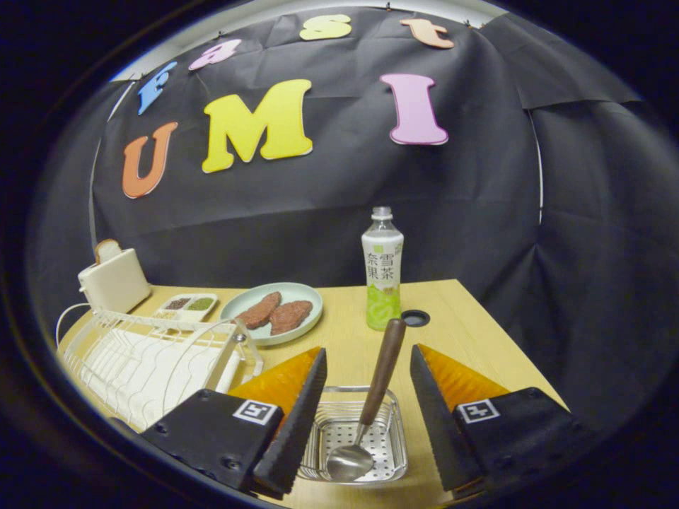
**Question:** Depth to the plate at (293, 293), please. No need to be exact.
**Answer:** Roughly 50 centimeters.

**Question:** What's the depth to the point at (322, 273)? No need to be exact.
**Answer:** Close to 62 centimeters.

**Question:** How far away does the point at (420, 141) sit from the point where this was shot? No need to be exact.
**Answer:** It's 49 centimeters away.

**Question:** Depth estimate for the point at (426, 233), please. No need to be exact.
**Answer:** I'd say 57 centimeters.

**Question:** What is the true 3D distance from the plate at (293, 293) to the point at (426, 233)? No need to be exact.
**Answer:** It comes to 38 centimeters.

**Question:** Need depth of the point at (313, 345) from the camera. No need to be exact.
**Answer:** Depth: 34 centimeters.

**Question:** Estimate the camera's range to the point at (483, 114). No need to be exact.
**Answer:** Around 43 centimeters.

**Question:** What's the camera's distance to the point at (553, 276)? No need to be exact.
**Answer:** Approximately 45 centimeters.

